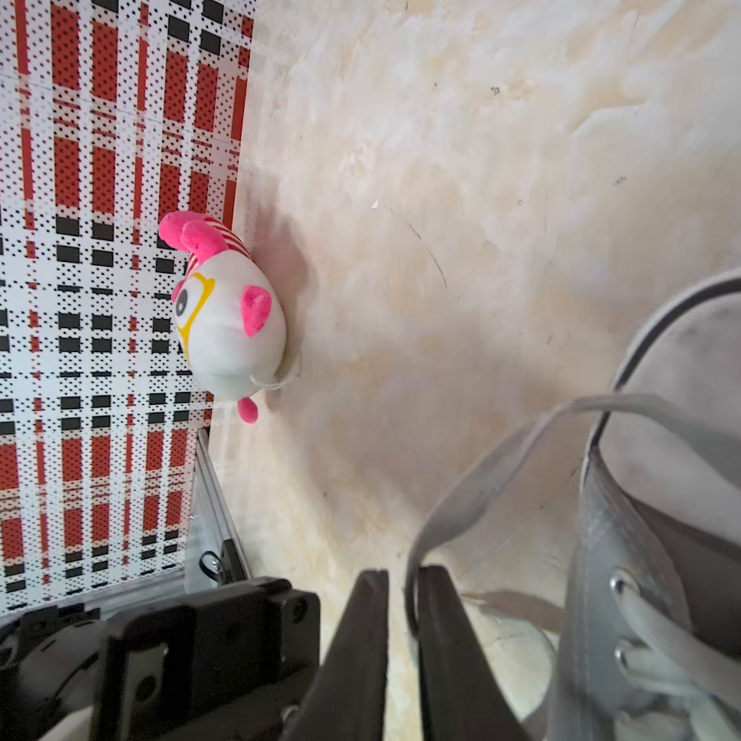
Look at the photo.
Input: Suppose the image is mirrored across its horizontal midline. Is the pink-striped plush toy then left or right of centre? Return JSON.
Output: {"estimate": "left"}
Input: Suppose the pink-striped plush toy gets bumped rightward in the photo. Does that move it toward the centre? Return JSON.
Output: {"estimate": "yes"}
